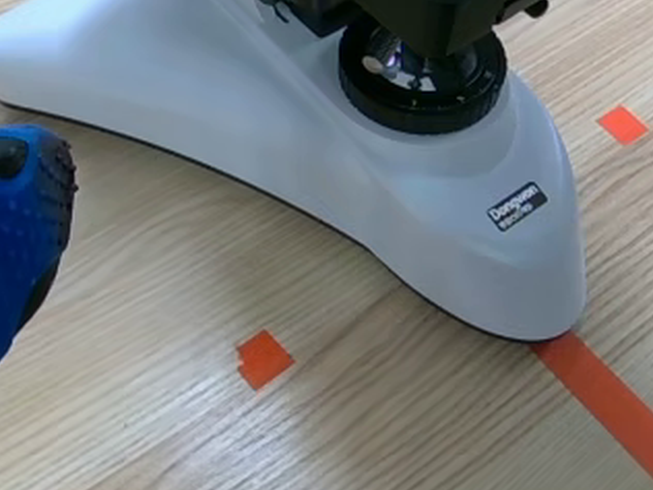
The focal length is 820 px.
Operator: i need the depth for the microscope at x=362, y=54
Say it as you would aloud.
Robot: Twelve inches.
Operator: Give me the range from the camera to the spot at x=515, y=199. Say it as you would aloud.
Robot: Twelve inches.
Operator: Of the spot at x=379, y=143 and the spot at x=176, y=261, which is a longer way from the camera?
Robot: The spot at x=176, y=261.
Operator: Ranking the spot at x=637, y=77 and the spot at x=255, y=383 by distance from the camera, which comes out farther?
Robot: The spot at x=637, y=77.
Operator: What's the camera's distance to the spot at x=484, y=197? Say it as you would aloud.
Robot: Twelve inches.
